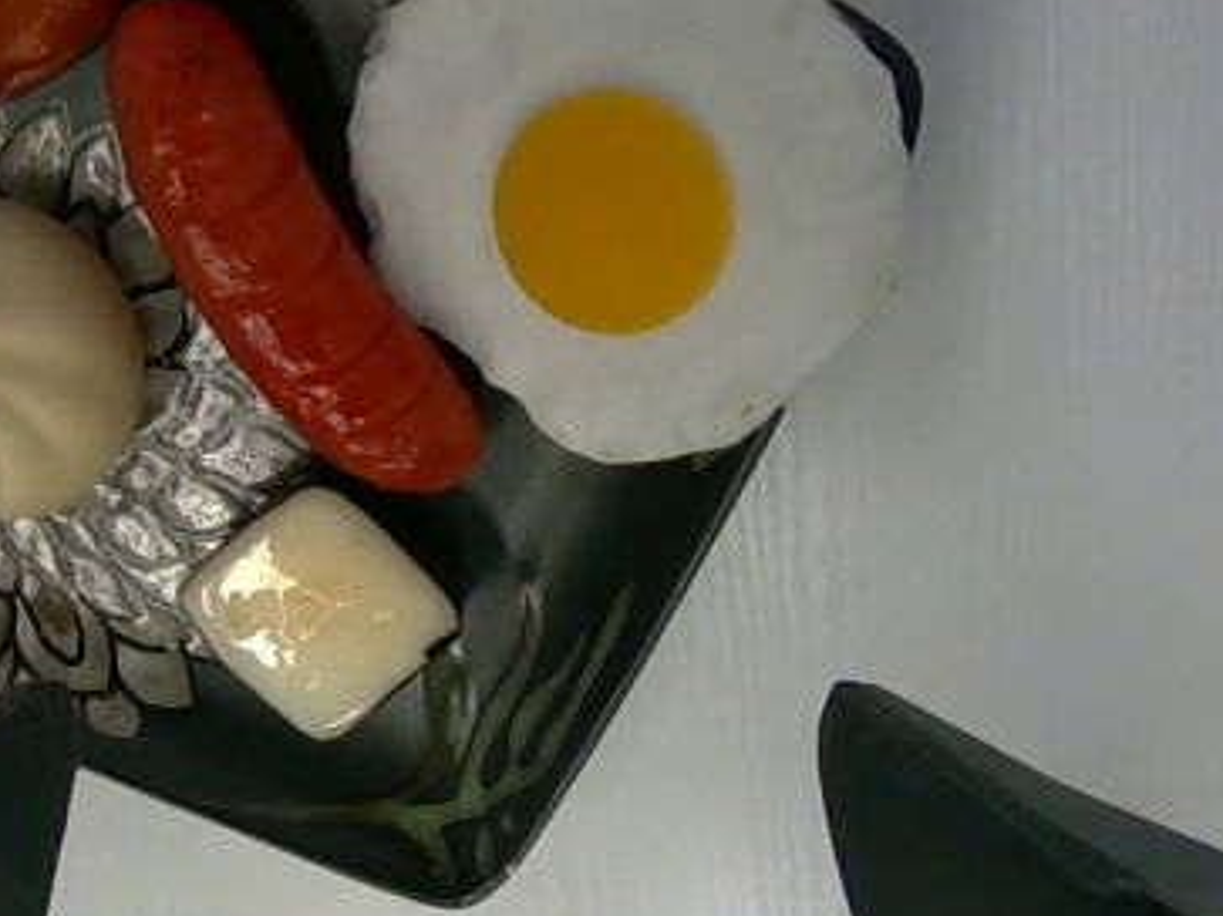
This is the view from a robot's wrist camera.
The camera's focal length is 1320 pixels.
If this photo were flipped horizontally, left to right, would the fried egg at pixel <628, 156> be on the right or left side of the red sausage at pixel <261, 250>? Answer: Left
If the fried egg at pixel <628, 156> and the red sausage are sorted by x with reverse=True, which ends up last, the fried egg at pixel <628, 156> or the red sausage? Answer: The red sausage
